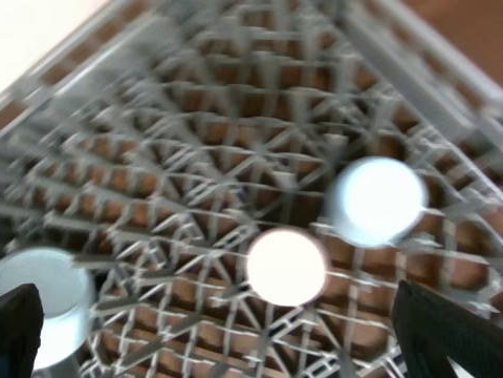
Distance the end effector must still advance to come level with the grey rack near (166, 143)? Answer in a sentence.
That'd be 32.2 centimeters.

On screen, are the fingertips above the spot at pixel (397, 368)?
Yes.

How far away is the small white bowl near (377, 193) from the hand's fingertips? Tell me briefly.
Looks like 19.6 centimeters.

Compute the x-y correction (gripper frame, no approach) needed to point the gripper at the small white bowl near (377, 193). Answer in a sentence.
You'd move 11.5 centimeters right and 3.7 centimeters down.

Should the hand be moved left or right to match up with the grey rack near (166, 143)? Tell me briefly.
Left, I think.

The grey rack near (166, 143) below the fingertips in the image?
No.

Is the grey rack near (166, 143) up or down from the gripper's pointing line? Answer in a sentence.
It's down.

